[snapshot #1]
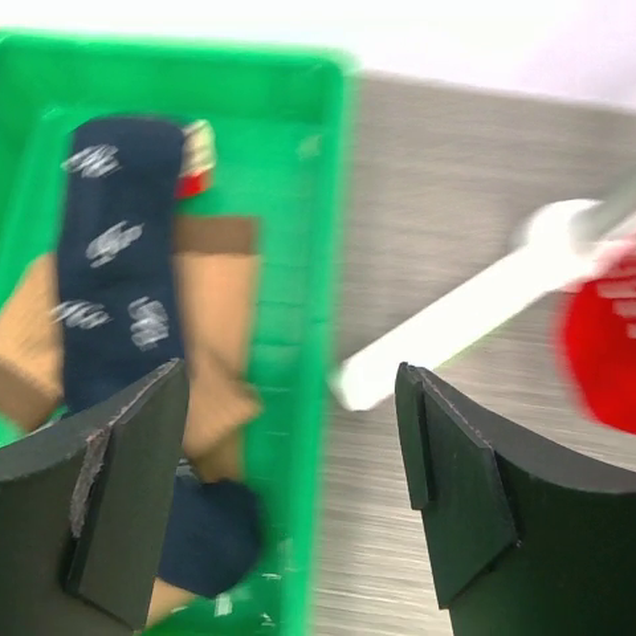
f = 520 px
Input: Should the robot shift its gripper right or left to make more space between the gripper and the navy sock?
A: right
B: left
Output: A
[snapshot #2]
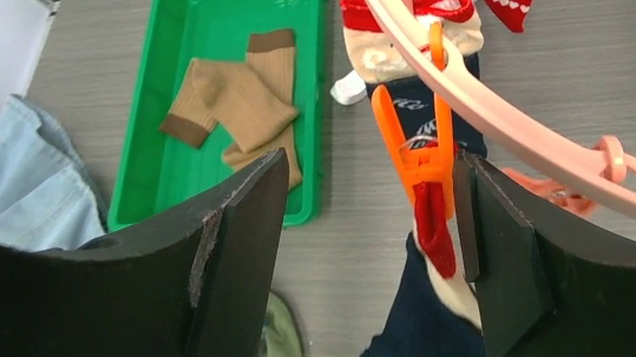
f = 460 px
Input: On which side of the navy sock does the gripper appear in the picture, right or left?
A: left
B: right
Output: A
